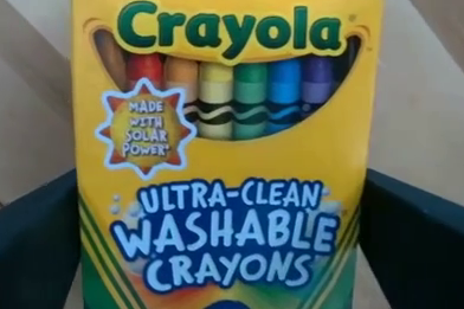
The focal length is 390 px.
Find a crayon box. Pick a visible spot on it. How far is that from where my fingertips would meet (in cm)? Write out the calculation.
Where the fingertips would meet: pixel (223, 182), depth ≈ 10.9 cm
Crayon box: pixel (225, 68), depth ≈ 8.5 cm
Forward = object depth − fingertip depth = 8.5 − 10.9 = -2.4 cm
Right of the fingertips ≈ -0.2 cm
Down from the fingertips ≈ -2.9 cm
Straight-line distance = √(forward² + right² + down²) = √((-2.4)² + (-0.2)² + (-2.9)²) = 3.8 cm
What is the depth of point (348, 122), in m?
0.09
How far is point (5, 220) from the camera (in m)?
0.07
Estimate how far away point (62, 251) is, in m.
0.09
